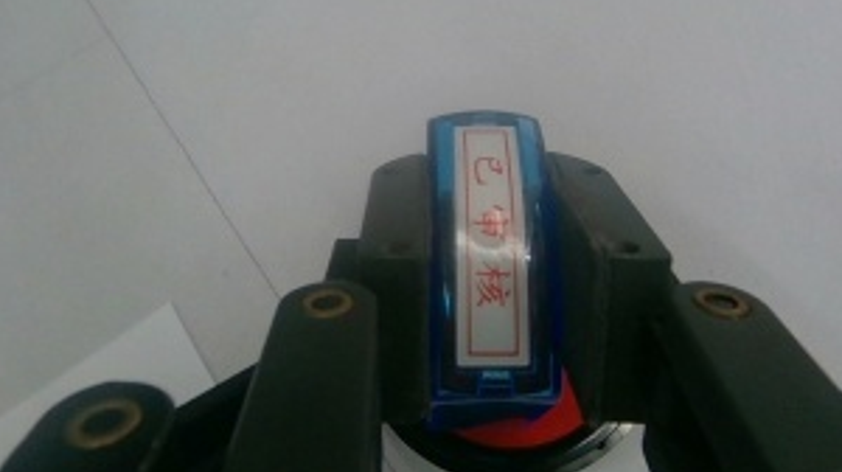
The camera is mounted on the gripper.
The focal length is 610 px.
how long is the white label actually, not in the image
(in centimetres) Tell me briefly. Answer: I'd say 3.5 centimetres.
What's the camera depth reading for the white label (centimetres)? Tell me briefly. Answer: Depth: 9.0 centimetres.
